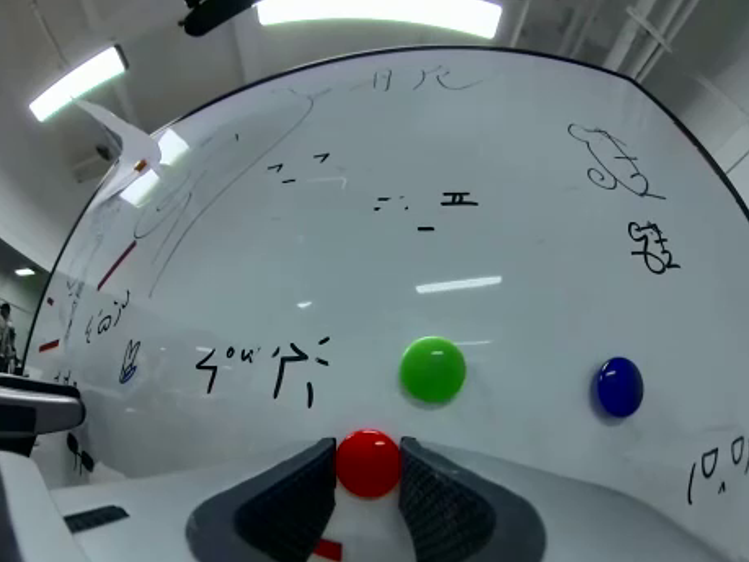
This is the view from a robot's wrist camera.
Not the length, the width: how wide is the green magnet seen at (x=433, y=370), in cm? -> 3.0 centimeters
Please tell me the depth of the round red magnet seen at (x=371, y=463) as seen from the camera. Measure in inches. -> 4.1 inches
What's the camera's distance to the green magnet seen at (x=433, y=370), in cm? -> 10.6 centimeters
